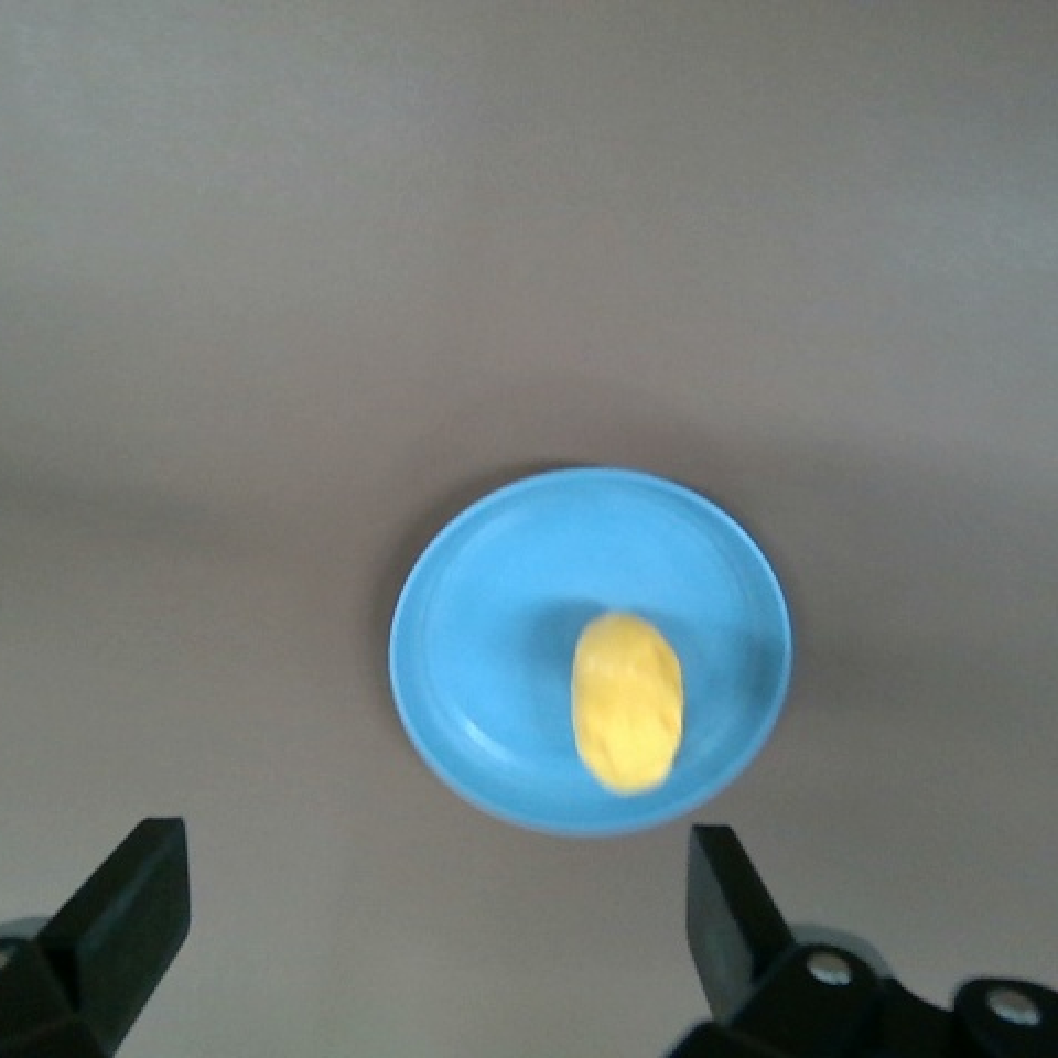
[request] Tell me how wide the potato is. Measure in mm.
[reply] Around 51 mm.
[request] From the image, estimate how long the potato really is. Measure in mm.
[reply] Around 89 mm.
[request] Depth of the plate from the viewer (mm)?
[reply] Around 435 mm.
